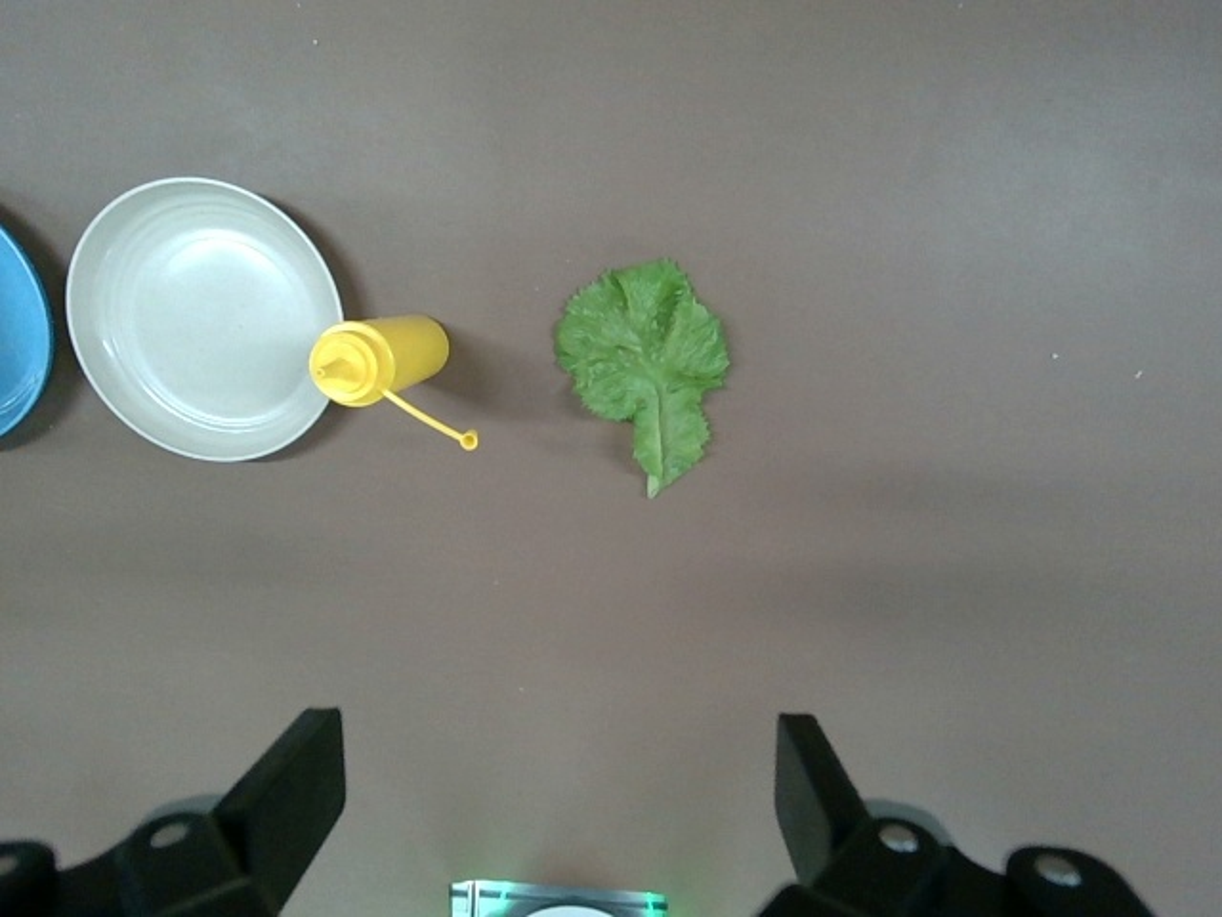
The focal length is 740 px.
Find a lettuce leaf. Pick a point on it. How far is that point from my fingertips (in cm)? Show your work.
Where the fingertips would meet: pixel (567, 730), depth ≈ 16.4 cm
Lettuce leaf: pixel (646, 360), depth ≈ 52.5 cm
Ahead = object depth - fingertip depth = 52.5 - 16.4 = 36.1 cm
Right of the fingertips ≈ 3.2 cm
Down from the fingertips ≈ -13.2 cm
Distance = √(ahead² + right² + down²) = √(36.1² + 3.2² + (-13.2)²) = 38.6 cm
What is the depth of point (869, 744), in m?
0.619
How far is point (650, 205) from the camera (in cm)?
52.0
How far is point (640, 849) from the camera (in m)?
0.649
